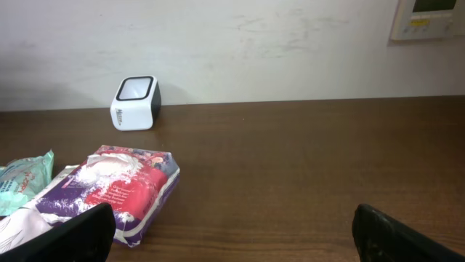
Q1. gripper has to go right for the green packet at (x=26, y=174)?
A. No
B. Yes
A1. A

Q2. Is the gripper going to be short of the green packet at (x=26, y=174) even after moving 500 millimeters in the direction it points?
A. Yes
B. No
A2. B

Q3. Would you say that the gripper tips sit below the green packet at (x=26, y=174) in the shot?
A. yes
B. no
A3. A

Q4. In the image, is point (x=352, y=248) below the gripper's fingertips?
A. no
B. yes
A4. B

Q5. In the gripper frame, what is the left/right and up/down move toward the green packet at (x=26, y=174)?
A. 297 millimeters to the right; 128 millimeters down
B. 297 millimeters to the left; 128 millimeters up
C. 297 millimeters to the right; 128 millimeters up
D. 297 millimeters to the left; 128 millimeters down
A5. D

